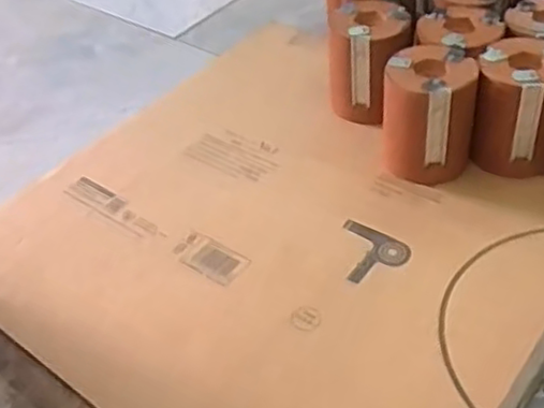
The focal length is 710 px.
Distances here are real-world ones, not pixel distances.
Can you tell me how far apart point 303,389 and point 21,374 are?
21.9 centimetres

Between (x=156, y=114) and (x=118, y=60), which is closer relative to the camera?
(x=156, y=114)

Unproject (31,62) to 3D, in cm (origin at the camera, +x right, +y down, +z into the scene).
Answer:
(-29.8, -17.5, 87.1)

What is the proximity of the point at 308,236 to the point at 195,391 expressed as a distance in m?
0.168

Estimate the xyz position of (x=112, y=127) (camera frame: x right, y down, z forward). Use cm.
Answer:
(-17.2, -8.3, 76.1)

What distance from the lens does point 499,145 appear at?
0.632 metres

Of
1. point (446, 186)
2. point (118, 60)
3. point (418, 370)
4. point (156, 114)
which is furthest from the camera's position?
point (118, 60)

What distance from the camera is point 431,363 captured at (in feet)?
1.694

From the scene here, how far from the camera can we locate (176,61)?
2.805 feet

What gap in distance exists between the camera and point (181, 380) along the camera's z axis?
1.725ft

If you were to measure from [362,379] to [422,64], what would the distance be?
0.906 ft

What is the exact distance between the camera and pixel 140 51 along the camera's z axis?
883 millimetres

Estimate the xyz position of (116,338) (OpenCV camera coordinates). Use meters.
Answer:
(-0.120, 0.104, 0.554)

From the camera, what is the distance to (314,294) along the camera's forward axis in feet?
1.874

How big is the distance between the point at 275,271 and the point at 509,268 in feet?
0.612

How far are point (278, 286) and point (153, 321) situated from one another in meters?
0.103

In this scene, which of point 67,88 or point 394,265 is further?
point 67,88

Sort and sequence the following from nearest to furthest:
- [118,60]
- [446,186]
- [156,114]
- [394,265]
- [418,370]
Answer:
[418,370]
[394,265]
[446,186]
[156,114]
[118,60]

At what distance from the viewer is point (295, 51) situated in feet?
2.783

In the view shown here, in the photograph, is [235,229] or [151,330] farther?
[235,229]

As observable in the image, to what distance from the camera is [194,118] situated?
0.748 metres

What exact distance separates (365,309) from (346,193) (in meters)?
0.134

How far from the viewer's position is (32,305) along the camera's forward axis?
57.6 centimetres
